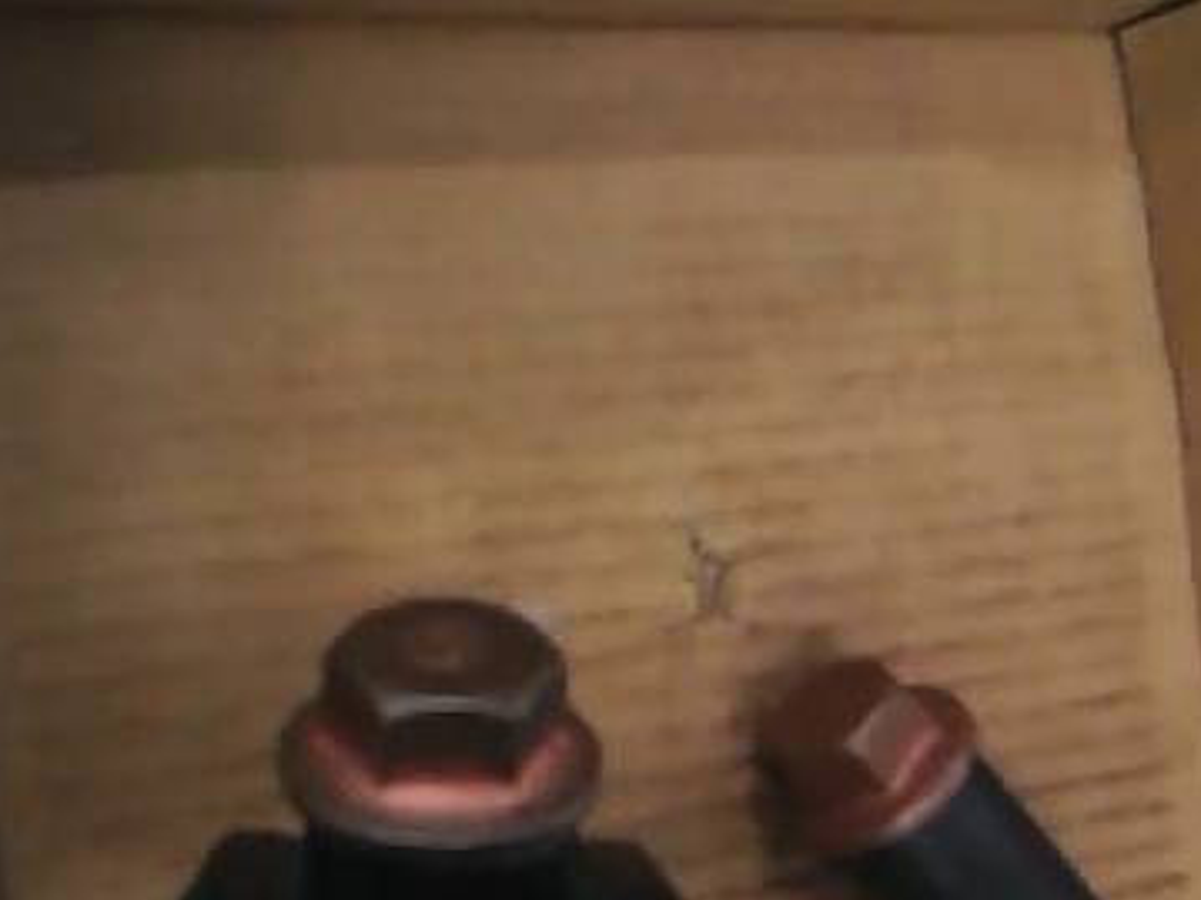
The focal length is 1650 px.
the rusty bolt at pixel column 439, row 734 est. width (centimetres)	1.9
